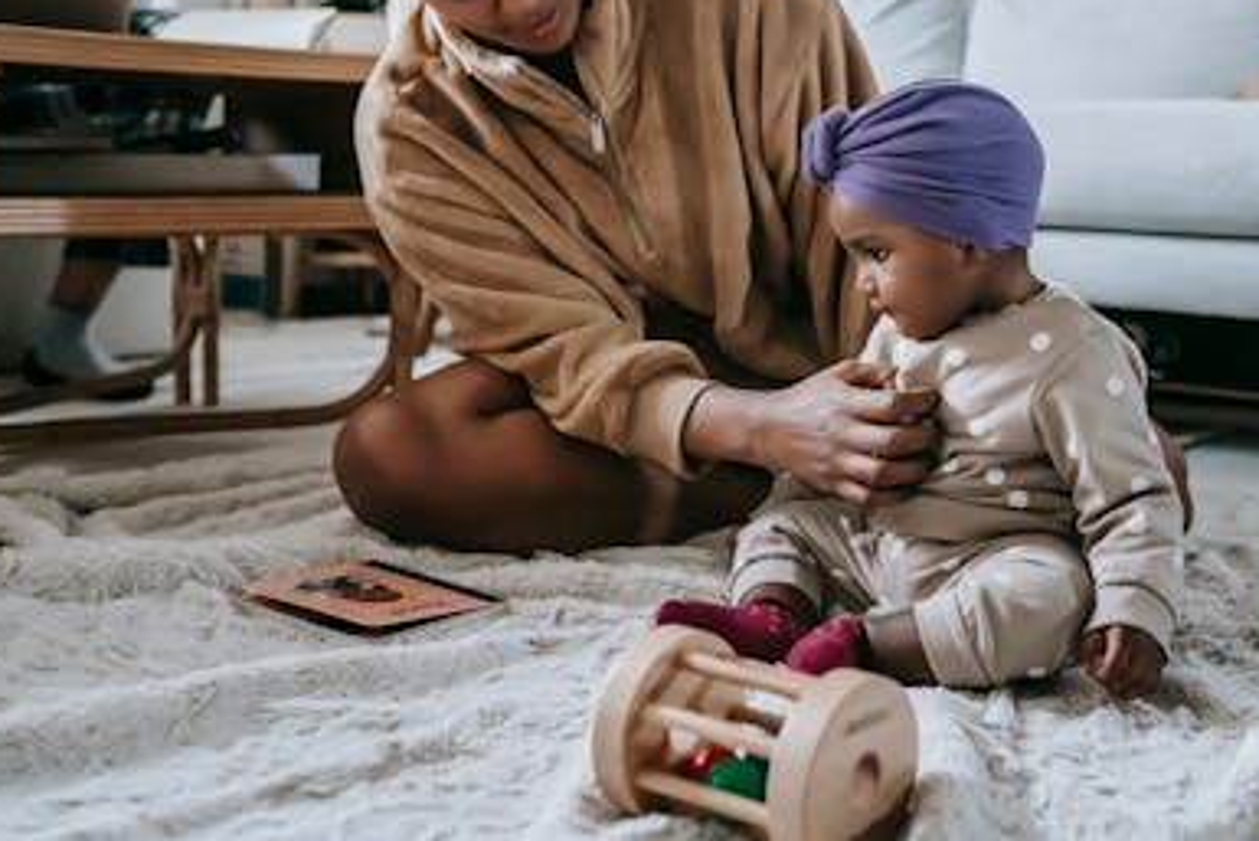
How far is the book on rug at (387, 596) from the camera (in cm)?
114.1
